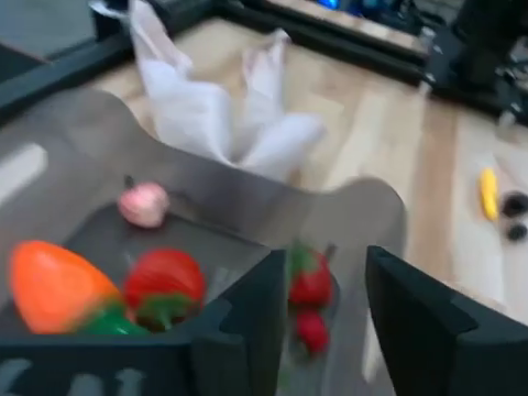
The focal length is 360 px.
Q: How much do the fingers need to go left or right to get in line with the carrot at (58, 288)?
(a) 118 millimetres left
(b) 118 millimetres right
A: a
Q: What forward advance puts the fingertips level with the carrot at (58, 288)?
(a) 43 millimetres
(b) 69 millimetres
(c) 111 millimetres
A: a
